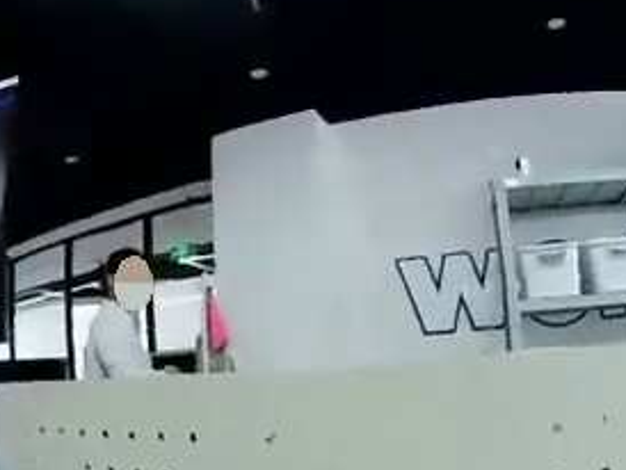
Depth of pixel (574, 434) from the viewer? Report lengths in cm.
About 19.4 cm

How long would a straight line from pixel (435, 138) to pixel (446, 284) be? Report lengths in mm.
About 901 mm

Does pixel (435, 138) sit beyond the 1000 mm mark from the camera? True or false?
True

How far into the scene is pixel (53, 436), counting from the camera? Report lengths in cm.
About 31.0 cm

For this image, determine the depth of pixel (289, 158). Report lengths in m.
About 2.949 m

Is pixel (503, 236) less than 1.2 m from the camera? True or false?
False

